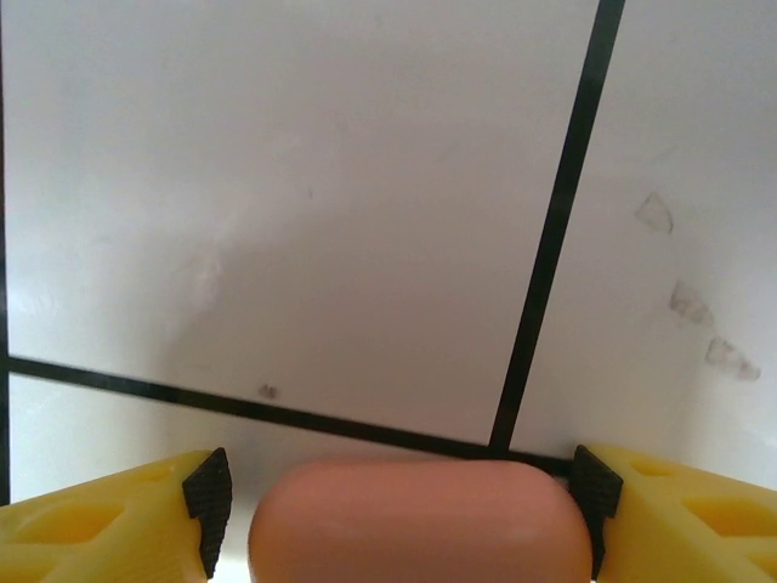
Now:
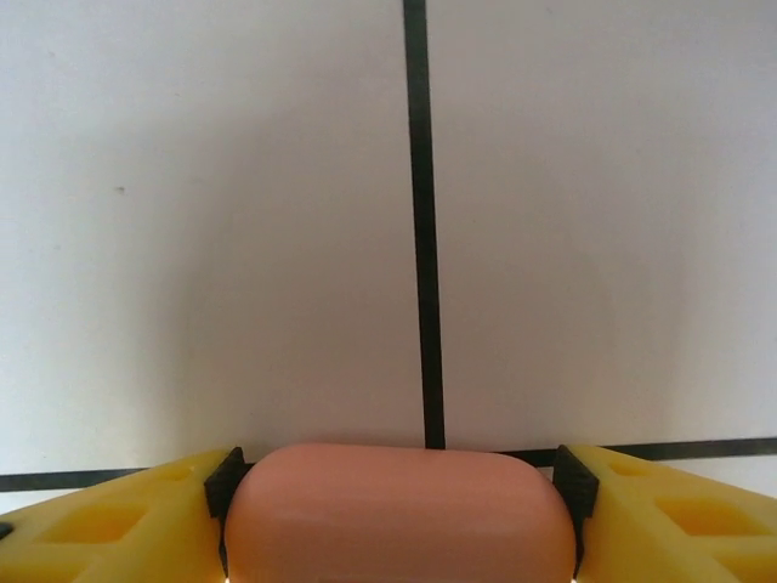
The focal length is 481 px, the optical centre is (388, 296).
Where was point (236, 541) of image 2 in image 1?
on the gripper
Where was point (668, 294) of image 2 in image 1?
out of view
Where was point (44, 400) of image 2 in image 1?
out of view
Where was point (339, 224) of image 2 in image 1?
out of view
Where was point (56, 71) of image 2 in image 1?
out of view
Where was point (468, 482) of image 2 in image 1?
moved
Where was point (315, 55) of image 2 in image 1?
out of view
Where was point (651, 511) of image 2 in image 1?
on the gripper
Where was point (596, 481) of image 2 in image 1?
on the gripper
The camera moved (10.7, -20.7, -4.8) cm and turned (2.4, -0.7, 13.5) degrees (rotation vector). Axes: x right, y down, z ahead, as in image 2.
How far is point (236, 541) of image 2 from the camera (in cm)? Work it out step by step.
Same point in image 1: it moves with the camera, so can't triangulate
Estimated depth ≈ 7.8 cm
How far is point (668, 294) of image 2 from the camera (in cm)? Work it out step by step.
Same point in image 1: out of view, so can't triangulate
Estimated depth ≈ 8.9 cm
